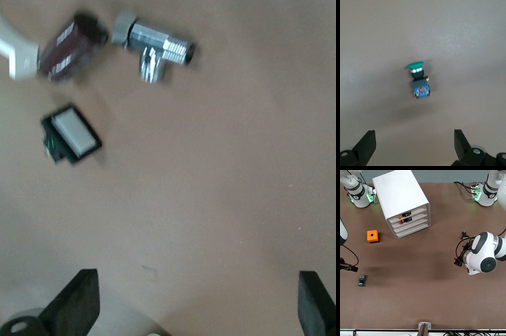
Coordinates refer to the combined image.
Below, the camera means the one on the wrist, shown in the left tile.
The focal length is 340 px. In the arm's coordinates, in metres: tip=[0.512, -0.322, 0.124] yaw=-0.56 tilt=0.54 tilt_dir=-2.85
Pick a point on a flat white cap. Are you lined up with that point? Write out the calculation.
Flat white cap: pixel (71, 133)
Going straight down, the gripper lands at: (265, 166)
Error right in the picture ~ -0.178 m
Error up in the picture ~ 0.012 m
Picture right, in the arm's axes = (cos(yaw), sin(yaw)) = (cos(-0.56), sin(-0.56)) = (0.847, -0.531)
Picture up, in the arm's axes = (-sin(yaw), cos(yaw)) = (0.531, 0.847)
Move = error right * picture right + error up * picture up = -0.178 * (0.847, -0.531) + 0.012 * (0.531, 0.847) = (-0.144, 0.105) m
Target = tip + move = (0.512, -0.322) + (-0.144, 0.105) = (0.368, -0.217) m
Distance to move = sqrt((-0.144)**2 + 0.105**2) = 0.178 m
Lined up (within 0.02 m)? 0.178 >= 0.02, so no
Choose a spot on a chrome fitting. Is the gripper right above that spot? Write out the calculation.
Chrome fitting: pixel (155, 41)
Going straight down, the gripper lands at: (265, 166)
Error right in the picture ~ -0.078 m
Error up in the picture ~ 0.096 m
Picture right, in the arm's axes = (cos(yaw), sin(yaw)) = (cos(-0.56), sin(-0.56)) = (0.847, -0.531)
Picture up, in the arm's axes = (-sin(yaw), cos(yaw)) = (0.531, 0.847)
Move = error right * picture right + error up * picture up = -0.078 * (0.847, -0.531) + 0.096 * (0.531, 0.847) = (-0.015, 0.123) m
Target = tip + move = (0.512, -0.322) + (-0.015, 0.123) = (0.497, -0.199) m
Distance to move = sqrt((-0.015)**2 + 0.123**2) = 0.124 m
Lined up (within 0.02 m)? 0.124 >= 0.02, so no
